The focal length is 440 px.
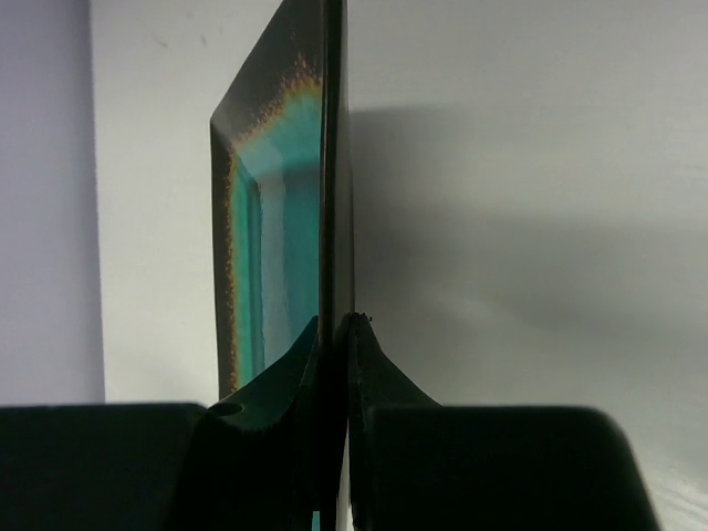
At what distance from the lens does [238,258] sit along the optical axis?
0.801ft

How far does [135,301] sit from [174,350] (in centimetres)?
7.4

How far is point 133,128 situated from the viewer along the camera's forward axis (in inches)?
14.14

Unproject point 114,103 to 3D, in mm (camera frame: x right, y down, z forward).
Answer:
(-211, -144, 377)

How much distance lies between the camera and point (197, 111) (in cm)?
29.7

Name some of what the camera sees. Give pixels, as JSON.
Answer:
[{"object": "plate", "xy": [277, 221]}]

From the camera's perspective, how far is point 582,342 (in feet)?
0.505

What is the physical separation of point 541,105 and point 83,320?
1.515 feet

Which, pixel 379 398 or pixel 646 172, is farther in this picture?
pixel 646 172

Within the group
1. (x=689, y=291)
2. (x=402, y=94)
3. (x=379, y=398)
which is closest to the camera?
(x=379, y=398)

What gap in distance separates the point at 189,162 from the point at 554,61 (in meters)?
0.245

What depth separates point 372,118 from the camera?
7.99 inches

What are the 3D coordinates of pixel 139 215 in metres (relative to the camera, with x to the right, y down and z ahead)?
(-0.183, -0.045, 0.367)

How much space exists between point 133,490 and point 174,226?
1.079ft

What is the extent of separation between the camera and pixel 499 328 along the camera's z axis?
17.3cm

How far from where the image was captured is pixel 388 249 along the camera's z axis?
204 mm

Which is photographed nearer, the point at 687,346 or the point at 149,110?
the point at 687,346

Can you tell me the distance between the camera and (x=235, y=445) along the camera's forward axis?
0.039 meters
